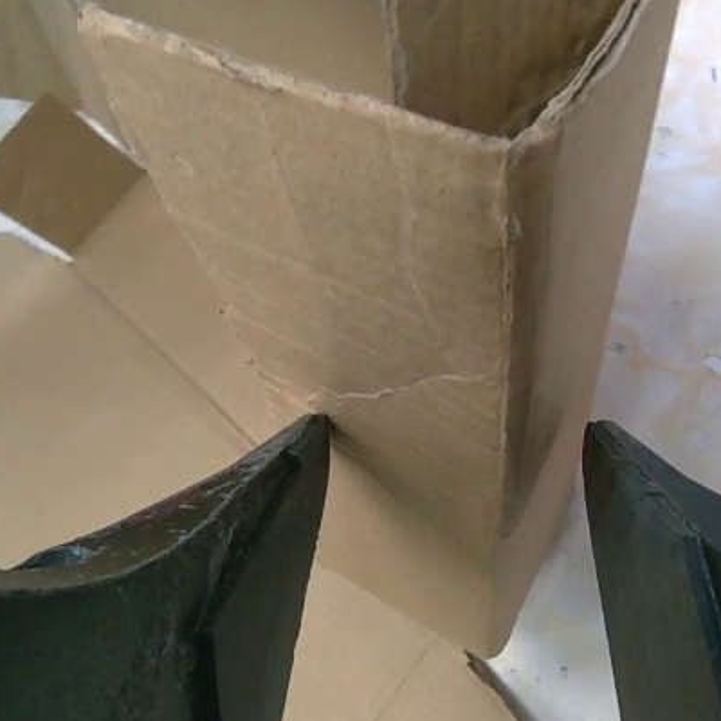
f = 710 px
(1) State the lateral offset of the cardboard @ x=53, y=404 with respect to the gripper tips. In mm, please.
Solution: left by 179 mm
(2) How far is the cardboard @ x=53, y=404 in front of your fingers, counting only the direction they point, in mm?
Solution: 101 mm
